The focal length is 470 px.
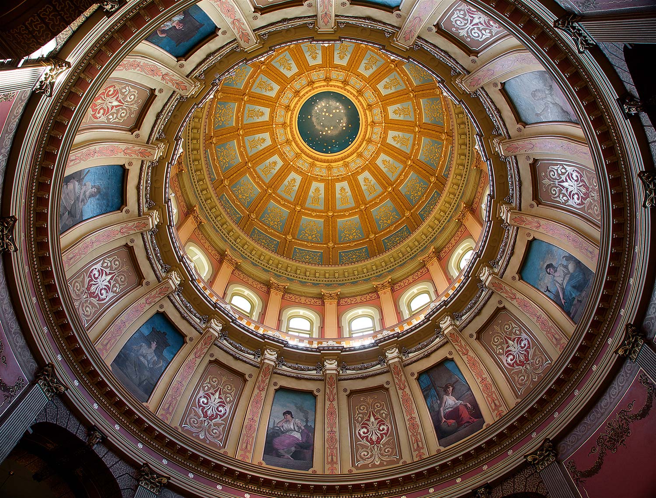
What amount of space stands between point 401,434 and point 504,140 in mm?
12779

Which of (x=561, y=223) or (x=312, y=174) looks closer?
(x=561, y=223)

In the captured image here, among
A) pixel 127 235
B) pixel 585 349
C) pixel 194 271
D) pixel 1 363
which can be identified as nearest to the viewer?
pixel 1 363

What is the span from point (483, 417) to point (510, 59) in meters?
13.3

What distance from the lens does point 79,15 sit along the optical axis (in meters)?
10.2

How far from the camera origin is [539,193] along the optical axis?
61.6 feet

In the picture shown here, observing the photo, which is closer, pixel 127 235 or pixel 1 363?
pixel 1 363

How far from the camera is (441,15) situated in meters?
16.0

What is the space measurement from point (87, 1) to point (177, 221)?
15222 mm

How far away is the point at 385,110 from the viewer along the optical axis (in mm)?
32406

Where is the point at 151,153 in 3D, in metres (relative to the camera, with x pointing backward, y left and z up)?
(-18.97, 7.12, 3.83)

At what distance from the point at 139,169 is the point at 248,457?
12541mm

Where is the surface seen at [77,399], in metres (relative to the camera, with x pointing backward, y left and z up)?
(-14.41, 7.65, -4.59)

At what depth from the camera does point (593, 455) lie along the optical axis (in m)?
13.6

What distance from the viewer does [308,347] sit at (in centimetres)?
2277

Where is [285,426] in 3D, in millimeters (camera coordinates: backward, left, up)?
(-20625, 1866, -7778)

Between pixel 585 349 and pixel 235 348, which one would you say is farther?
pixel 235 348

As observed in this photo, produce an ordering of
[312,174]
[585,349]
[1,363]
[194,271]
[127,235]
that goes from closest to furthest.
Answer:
[1,363] → [585,349] → [127,235] → [194,271] → [312,174]

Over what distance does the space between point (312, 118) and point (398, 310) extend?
1559cm

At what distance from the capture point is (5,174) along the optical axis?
1218cm

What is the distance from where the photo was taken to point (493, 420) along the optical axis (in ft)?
59.3

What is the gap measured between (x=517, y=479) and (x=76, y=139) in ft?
59.7

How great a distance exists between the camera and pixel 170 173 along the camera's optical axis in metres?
21.3
